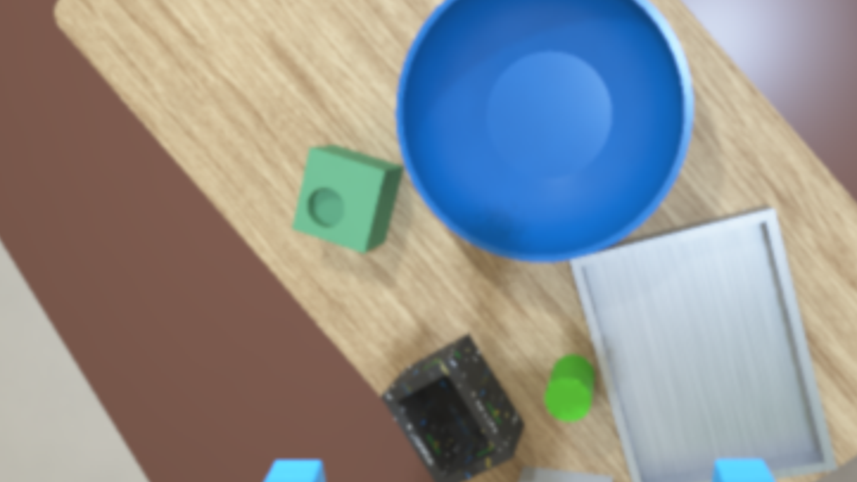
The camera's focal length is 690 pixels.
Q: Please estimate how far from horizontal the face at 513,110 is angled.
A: 0°
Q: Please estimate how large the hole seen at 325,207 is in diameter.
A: 1.2 in
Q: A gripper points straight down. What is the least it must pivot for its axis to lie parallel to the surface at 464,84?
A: 56°
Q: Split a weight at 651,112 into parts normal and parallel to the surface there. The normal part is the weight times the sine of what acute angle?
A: 49°
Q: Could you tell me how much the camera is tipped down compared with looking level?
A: 71°
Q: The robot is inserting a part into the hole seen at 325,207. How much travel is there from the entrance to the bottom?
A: 0.5 in
